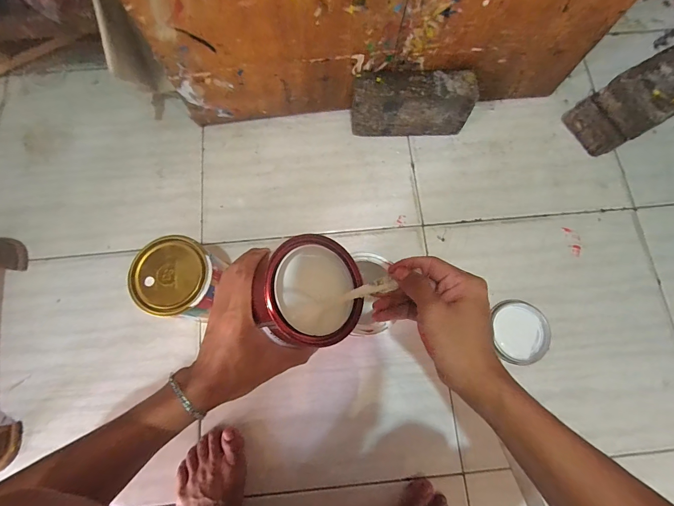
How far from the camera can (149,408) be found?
31.0 cm

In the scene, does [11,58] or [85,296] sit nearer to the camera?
[85,296]

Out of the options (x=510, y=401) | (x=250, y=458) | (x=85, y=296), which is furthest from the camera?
(x=85, y=296)

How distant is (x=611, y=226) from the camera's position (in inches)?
23.90

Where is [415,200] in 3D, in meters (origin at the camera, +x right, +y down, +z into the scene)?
(0.144, -0.097, 0.622)

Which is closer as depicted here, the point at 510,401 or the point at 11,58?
the point at 510,401

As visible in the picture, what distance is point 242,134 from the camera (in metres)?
0.68

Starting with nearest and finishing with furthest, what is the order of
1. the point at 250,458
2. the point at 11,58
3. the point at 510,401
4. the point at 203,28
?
the point at 510,401
the point at 203,28
the point at 250,458
the point at 11,58

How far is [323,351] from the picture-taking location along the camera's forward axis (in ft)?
1.85

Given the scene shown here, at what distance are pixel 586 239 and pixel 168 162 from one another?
79.1 centimetres

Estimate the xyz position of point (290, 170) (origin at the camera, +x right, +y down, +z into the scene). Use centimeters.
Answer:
(-9.0, -16.2, 66.2)

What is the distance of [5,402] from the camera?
1.712 feet

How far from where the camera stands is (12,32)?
572mm

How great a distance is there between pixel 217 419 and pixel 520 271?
57.3 centimetres

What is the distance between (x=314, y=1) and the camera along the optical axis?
449 mm

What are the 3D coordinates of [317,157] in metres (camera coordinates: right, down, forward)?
(-0.038, -0.187, 0.666)

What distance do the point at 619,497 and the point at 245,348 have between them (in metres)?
0.30

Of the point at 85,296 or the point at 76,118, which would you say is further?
the point at 76,118

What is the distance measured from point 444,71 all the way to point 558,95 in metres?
0.29

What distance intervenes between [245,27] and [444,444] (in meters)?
0.68

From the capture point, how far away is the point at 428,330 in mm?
277

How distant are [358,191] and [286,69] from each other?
240 millimetres

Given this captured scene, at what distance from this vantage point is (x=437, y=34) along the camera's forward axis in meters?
0.52
